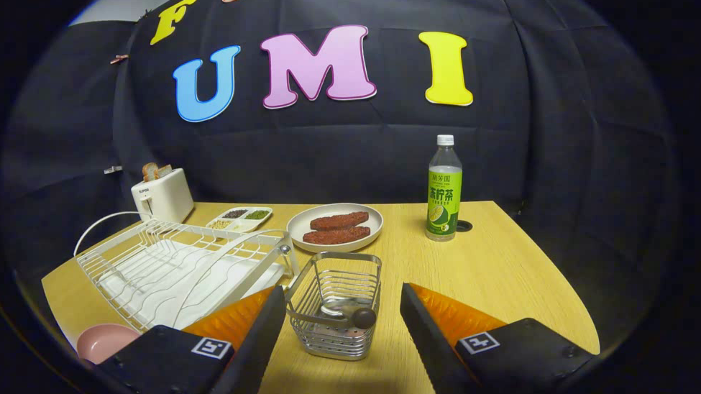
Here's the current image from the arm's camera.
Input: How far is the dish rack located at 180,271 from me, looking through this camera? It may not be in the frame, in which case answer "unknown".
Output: 33.4 cm
